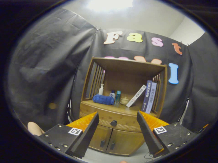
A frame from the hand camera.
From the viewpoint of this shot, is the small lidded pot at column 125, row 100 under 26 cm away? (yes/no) No
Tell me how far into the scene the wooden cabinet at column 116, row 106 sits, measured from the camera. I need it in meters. ~0.566 m
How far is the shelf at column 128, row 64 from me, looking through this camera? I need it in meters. ~0.542 m
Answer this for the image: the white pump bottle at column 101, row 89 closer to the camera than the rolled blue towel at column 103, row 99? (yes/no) No
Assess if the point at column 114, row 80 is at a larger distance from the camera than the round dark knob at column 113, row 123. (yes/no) Yes
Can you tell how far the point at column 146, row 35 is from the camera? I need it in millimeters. ~897 mm
